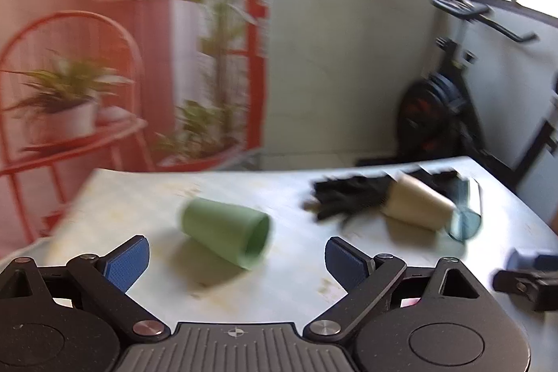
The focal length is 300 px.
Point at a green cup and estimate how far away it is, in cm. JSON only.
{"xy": [228, 233], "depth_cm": 33.5}
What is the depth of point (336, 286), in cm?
33.4
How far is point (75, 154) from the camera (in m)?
0.741
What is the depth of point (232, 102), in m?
1.040
